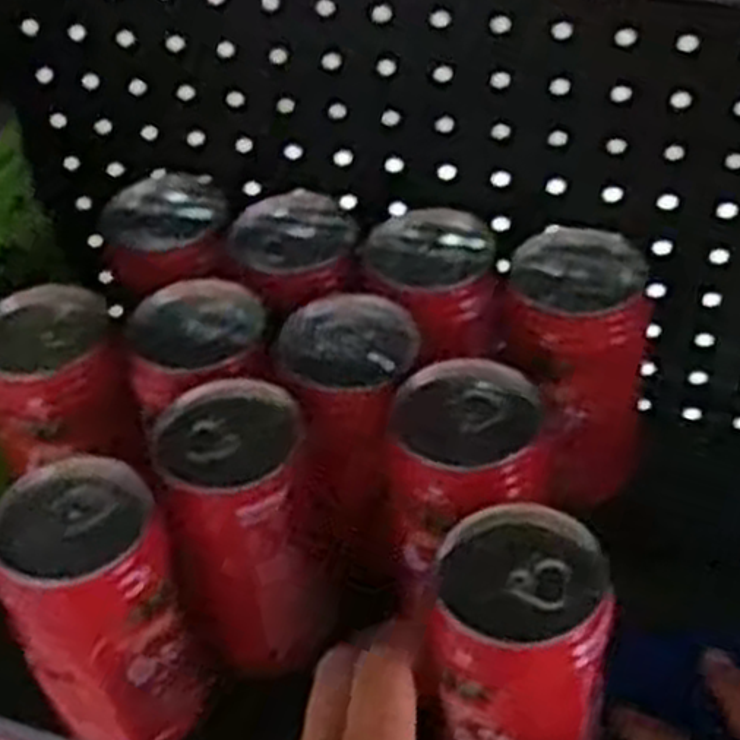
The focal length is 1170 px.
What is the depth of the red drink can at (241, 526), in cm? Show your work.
Endpoints: (217, 379), (275, 674)
True size ≈ 12.2 cm
Apparent size = sqrt((275 - 217)^2 + (674 - 379)^2) = 301 px
Distance = focal length * true size / apparent size = 1170 * 12.2 / 301 = 47.4 cm
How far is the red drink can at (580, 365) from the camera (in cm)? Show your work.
Endpoints: (572, 226), (572, 506)
True size ≈ 12.6 cm
Apparent size = 506 - 226 = 280 px
Distance = focal length * true size / apparent size = 1170 * 12.6 / 280 = 52.6 cm
